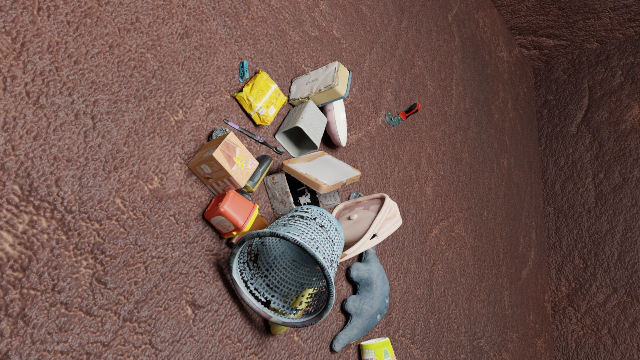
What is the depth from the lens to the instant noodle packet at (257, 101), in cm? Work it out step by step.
Edges: (246, 83), (276, 116)
Real size across the view ≈ 10.8 cm
Size in the image = sqrt((276 - 246)^2 + (116 - 83)^2) = 45 px
Focal length ≈ 460 px
Depth = focal length * real size / size in the image = 460 * 10.8 / 45 = 110.4 cm
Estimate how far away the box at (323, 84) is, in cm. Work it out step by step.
Edges: (288, 101), (351, 74)
Real size across the view ≈ 18.0 cm
Size in the image = sqrt((351 - 288)^2 + (101 - 74)^2) = 69 px
Depth = focal length * real size / size in the image = 460 * 18.0 / 69 = 120.0 cm
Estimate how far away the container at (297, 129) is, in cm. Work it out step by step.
Edges: (283, 147), (322, 113)
Real size across the view ≈ 13.6 cm
Size in the image = sqrt((322 - 283)^2 + (147 - 113)^2) = 52 px
Depth = focal length * real size / size in the image = 460 * 13.6 / 52 = 120.3 cm
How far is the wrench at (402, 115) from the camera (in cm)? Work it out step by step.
Edges: (385, 120), (421, 108)
Real size across the view ≈ 13.9 cm
Size in the image = sqrt((421 - 385)^2 + (120 - 108)^2) = 38 px
Depth = focal length * real size / size in the image = 460 * 13.9 / 38 = 168.3 cm
